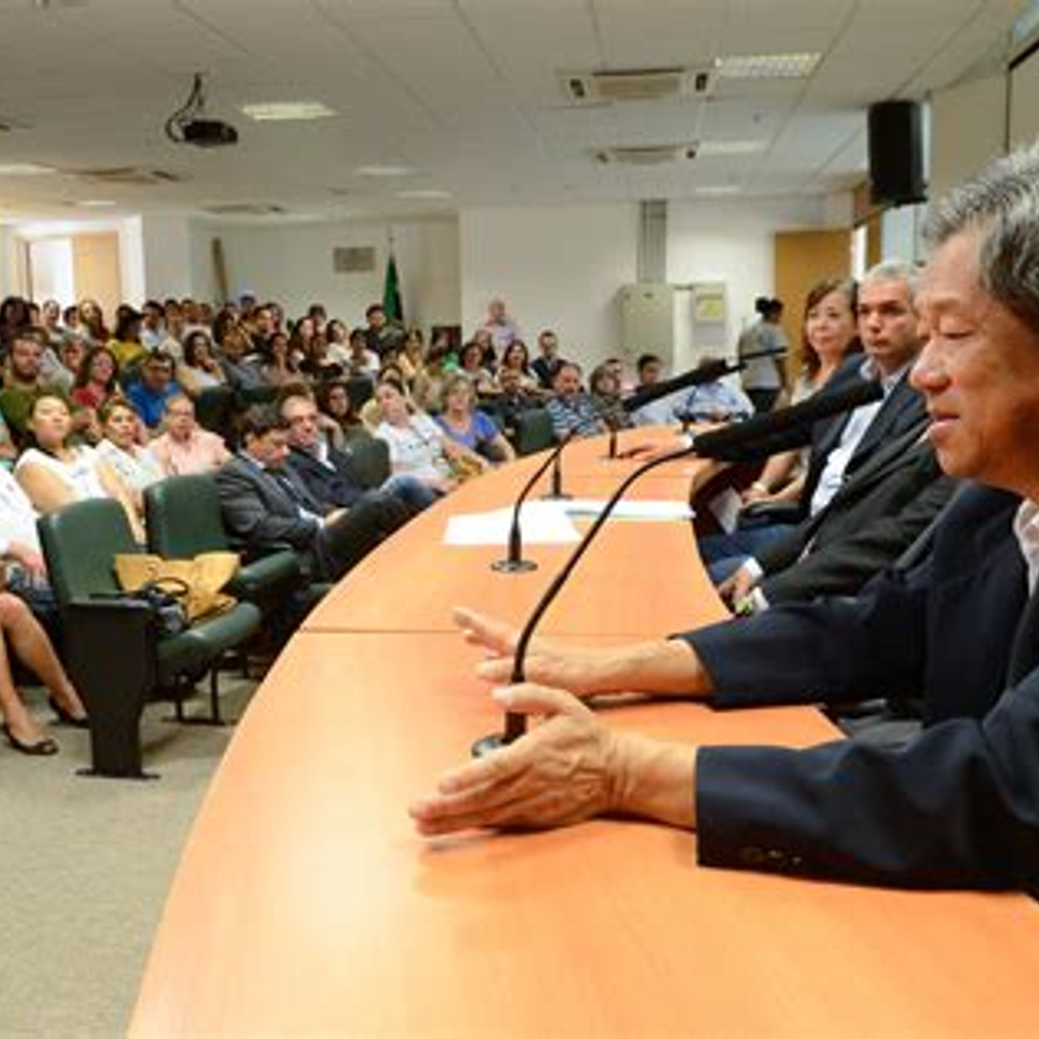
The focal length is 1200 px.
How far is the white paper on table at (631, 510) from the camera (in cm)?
327.7
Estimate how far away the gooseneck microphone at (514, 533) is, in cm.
240.7
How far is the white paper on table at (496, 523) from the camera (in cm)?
295.3
